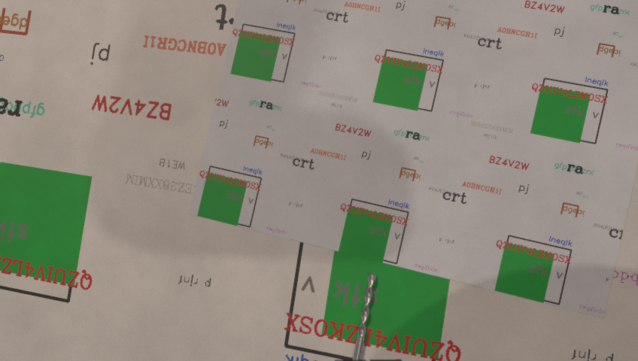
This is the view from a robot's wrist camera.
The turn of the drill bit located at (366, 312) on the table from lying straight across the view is 79°.
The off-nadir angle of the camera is 11°.
